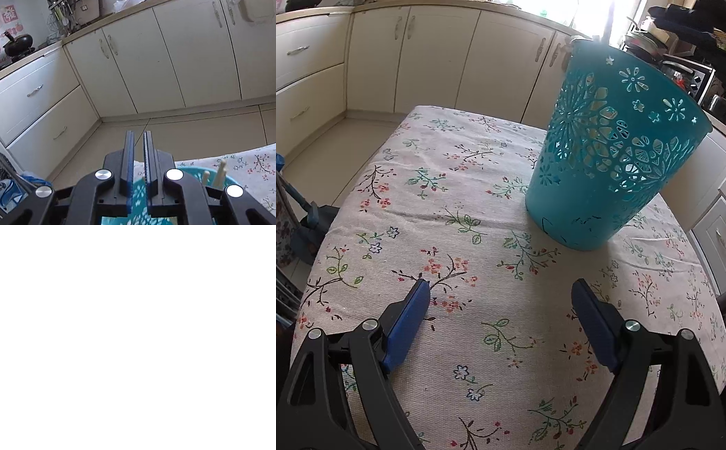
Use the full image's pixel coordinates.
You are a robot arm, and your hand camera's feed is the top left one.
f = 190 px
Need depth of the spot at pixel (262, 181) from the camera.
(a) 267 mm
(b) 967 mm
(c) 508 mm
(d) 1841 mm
(a) 267 mm
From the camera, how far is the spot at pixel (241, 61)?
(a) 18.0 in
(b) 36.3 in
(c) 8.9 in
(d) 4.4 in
(b) 36.3 in
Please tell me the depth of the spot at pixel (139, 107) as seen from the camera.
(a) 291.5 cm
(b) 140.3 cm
(b) 140.3 cm
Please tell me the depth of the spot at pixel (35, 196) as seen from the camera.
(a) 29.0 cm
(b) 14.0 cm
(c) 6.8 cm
(c) 6.8 cm
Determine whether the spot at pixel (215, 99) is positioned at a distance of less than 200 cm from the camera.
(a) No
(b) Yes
(b) Yes
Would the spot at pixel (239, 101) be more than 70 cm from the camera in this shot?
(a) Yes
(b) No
(a) Yes
